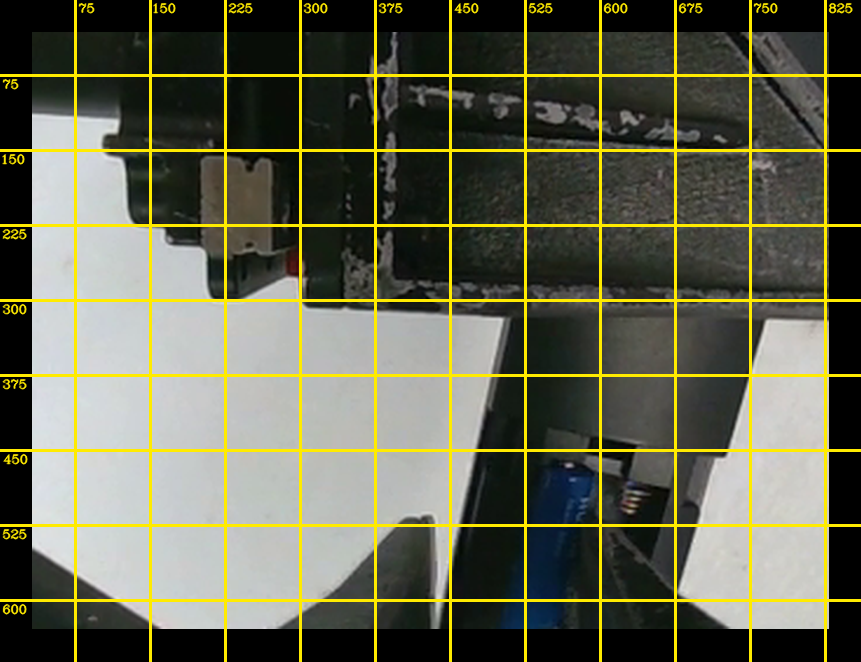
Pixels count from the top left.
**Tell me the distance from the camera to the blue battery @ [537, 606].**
About 14.5 cm

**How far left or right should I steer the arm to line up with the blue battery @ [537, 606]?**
Right: 0.5 cm

